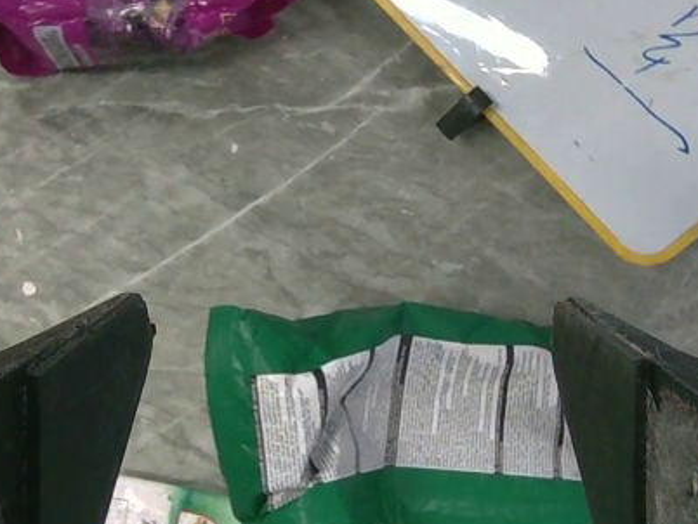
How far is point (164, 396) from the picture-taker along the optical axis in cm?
35.8

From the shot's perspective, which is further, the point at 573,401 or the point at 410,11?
the point at 410,11

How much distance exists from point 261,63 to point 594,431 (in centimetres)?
32.6

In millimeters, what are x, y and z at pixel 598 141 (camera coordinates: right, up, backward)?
(133, 64, -357)

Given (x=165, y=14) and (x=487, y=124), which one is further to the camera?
(x=487, y=124)

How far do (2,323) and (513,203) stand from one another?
282mm

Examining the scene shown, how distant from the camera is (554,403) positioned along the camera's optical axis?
1.033 feet

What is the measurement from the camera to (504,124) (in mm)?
369

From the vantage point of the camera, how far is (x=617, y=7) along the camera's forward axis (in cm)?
34.1

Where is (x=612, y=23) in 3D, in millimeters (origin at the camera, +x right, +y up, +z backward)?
(137, 124, -343)

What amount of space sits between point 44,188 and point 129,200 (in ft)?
0.152

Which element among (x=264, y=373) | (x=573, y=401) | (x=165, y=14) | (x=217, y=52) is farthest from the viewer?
(x=217, y=52)

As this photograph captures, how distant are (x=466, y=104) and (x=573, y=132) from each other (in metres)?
0.060

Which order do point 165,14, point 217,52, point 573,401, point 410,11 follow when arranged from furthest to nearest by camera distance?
point 217,52 → point 410,11 → point 165,14 → point 573,401

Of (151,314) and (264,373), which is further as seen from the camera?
(151,314)

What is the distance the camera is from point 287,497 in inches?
10.61

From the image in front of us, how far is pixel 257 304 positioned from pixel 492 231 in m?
0.137

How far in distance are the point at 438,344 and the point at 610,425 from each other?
0.196 m

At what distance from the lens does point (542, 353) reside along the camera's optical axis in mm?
320

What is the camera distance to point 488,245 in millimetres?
383

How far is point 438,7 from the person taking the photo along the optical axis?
14.45 inches

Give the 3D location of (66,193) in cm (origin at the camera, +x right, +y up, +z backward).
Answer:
(-15.3, 3.8, -37.5)

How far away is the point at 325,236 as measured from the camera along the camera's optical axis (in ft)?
1.243
